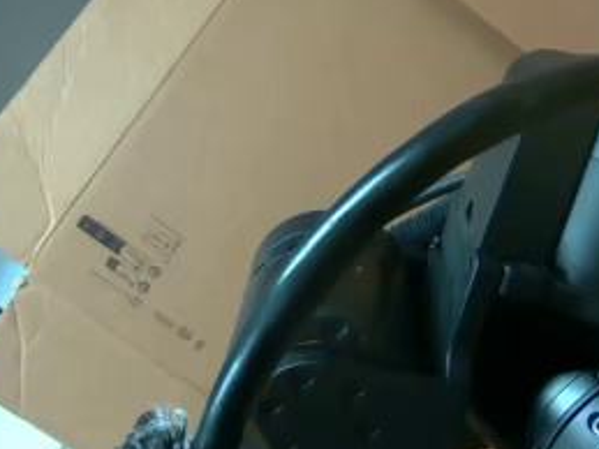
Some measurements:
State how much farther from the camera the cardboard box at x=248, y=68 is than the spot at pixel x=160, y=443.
94.5 centimeters

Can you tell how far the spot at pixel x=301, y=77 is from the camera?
103.8 centimeters

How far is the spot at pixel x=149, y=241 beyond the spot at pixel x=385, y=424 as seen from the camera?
76.2 centimeters

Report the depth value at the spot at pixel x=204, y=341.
97.7 centimeters

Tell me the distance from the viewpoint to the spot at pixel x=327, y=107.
103.9 centimeters

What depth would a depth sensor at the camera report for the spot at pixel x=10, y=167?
95.1 centimeters

